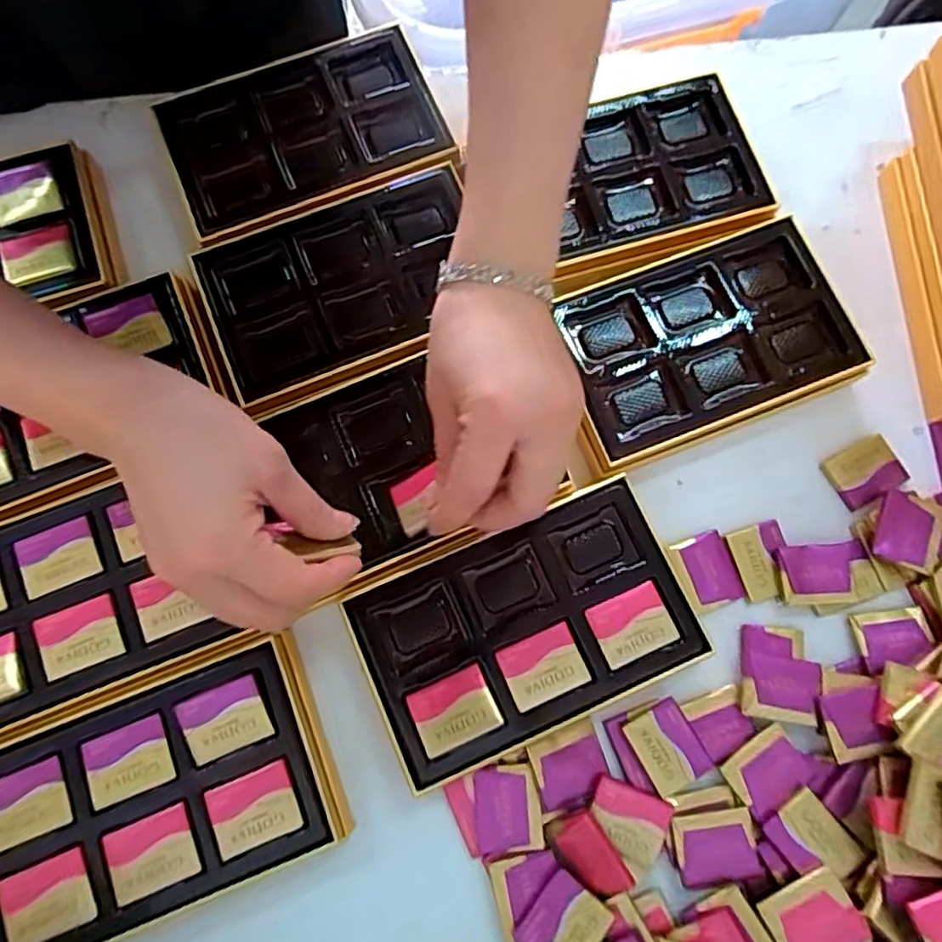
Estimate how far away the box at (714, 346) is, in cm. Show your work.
Edges: (584, 425), (849, 319)
Real span ~ 16.3 cm
Apparent span = sqrt((849 - 584)**2 + (425 - 319)**2) = 285 px
Focal length ~ 650 px
Distance from the camera = focal length * real span / apparent span = 650 * 16.3 / 285 = 37.2 cm
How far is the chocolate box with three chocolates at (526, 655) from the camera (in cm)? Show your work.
Edges: (376, 701), (671, 565)
Real span ~ 16.6 cm
Apparent span = sqrt((671 - 376)**2 + (701 - 565)**2) = 325 px
Distance from the camera = focal length * real span / apparent span = 650 * 16.6 / 325 = 33.2 cm
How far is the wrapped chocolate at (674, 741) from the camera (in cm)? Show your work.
Edges: (647, 709), (691, 788)
Real span ~ 4.6 cm
Apparent span = sqrt((691 - 647)**2 + (788 - 709)**2) = 90 px
Distance from the camera = focal length * real span / apparent span = 650 * 4.6 / 90 = 33.2 cm
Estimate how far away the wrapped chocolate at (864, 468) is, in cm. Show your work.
Edges: (834, 489), (895, 455)
Real span ~ 4.0 cm
Apparent span = sqrt((895 - 834)**2 + (489 - 455)**2) = 70 px
Distance from the camera = focal length * real span / apparent span = 650 * 4.0 / 70 = 37.1 cm
